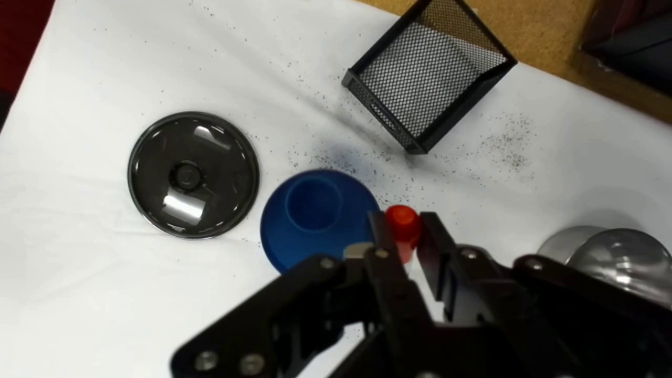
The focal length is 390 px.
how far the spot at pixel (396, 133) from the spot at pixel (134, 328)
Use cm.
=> approx. 32 cm
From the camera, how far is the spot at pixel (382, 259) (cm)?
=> approx. 12 cm
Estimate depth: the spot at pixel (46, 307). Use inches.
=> approx. 14 in
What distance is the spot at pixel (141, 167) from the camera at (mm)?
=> approx. 358 mm
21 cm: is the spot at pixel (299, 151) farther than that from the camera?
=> yes
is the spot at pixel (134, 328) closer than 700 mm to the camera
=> yes
